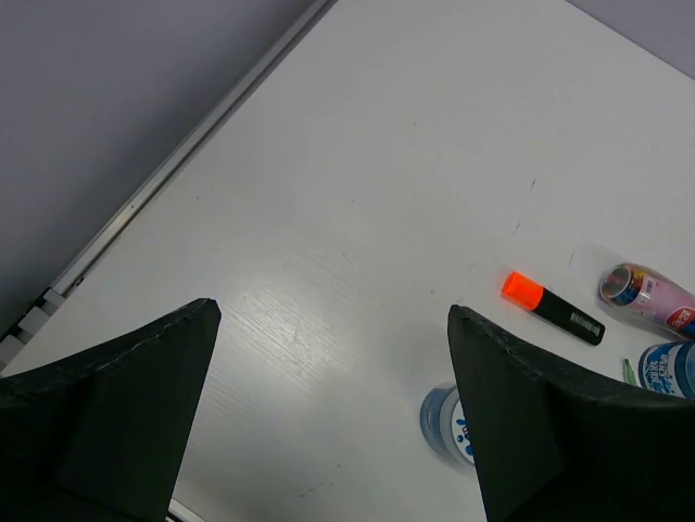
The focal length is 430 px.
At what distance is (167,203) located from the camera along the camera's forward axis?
1.288 feet

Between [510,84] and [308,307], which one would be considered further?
[510,84]

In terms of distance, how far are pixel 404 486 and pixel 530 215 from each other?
289 mm

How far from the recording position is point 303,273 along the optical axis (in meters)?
0.392

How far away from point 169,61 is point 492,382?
0.397 m

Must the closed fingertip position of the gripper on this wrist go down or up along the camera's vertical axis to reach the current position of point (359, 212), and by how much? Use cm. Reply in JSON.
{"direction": "up", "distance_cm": 6.7}

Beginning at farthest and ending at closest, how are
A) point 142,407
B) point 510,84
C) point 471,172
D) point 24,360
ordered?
point 510,84 > point 471,172 > point 24,360 > point 142,407

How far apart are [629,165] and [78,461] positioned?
56.1cm

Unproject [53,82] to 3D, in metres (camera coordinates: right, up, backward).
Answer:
(-0.202, 0.126, -0.290)

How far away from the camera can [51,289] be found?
0.370 meters

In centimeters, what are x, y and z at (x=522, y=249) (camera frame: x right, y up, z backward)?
(17.7, 1.5, -42.9)

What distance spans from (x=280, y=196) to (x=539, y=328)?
0.279m

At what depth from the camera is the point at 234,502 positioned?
335 millimetres

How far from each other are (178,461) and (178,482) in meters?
0.258

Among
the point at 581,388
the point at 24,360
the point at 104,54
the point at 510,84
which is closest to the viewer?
the point at 581,388

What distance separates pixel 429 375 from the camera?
0.382 meters

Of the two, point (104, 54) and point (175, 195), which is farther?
point (175, 195)

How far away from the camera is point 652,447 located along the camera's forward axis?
0.167 ft

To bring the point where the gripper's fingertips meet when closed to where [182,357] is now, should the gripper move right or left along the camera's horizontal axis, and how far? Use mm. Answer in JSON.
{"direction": "left", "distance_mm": 41}

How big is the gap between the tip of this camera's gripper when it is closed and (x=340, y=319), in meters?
0.238

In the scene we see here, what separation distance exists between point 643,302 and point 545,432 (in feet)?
1.316

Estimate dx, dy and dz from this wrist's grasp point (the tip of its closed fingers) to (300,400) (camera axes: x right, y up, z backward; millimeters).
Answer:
(-34, -99, -213)

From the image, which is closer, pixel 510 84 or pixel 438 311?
pixel 438 311

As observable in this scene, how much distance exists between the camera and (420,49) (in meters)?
0.480

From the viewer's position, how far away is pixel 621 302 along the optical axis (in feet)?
1.322

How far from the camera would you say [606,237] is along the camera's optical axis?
17.55 inches

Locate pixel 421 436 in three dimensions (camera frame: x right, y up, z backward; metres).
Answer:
(0.064, -0.148, -0.367)
